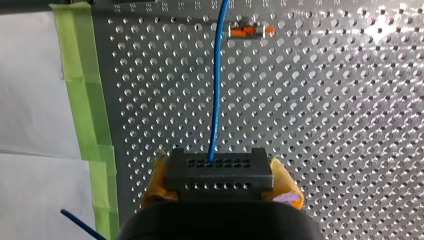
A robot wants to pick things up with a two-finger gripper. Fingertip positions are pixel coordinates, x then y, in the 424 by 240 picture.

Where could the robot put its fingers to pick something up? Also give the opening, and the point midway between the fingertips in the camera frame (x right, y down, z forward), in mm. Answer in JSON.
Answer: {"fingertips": [[250, 10], [251, 51]], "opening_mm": 31, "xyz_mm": [30, -77, 240]}

